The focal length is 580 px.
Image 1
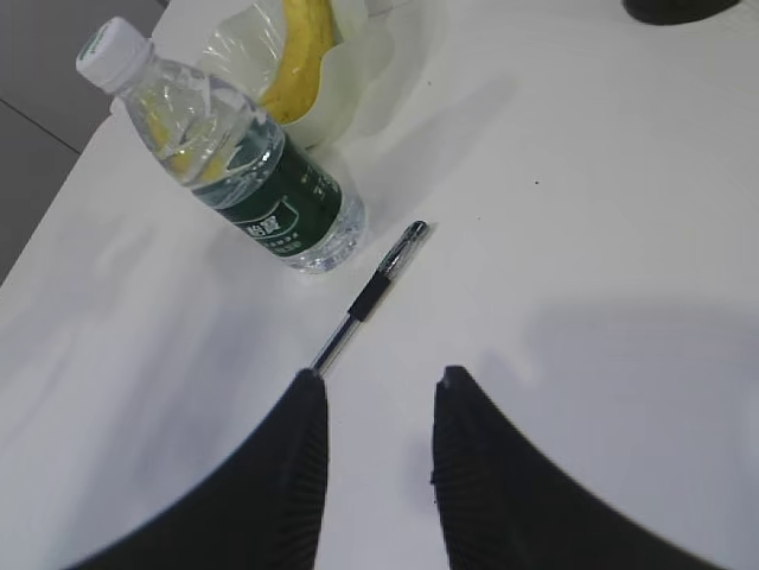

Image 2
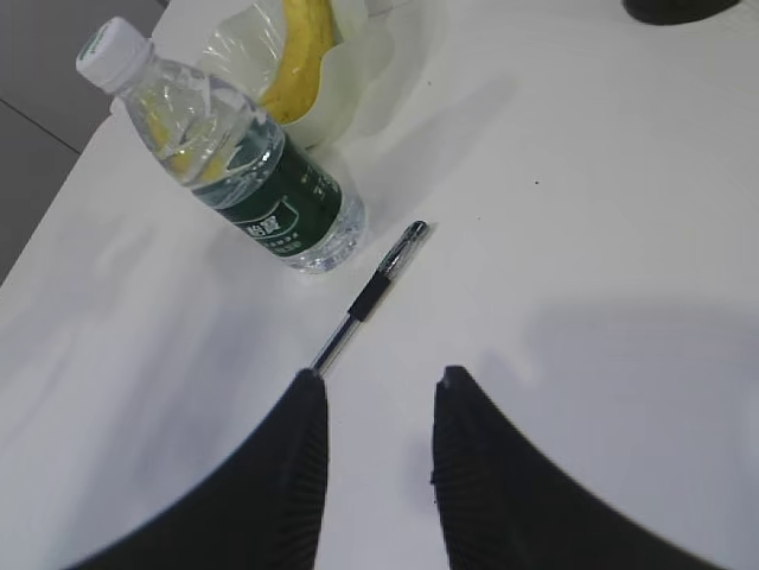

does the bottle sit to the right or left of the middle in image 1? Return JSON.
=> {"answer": "left"}
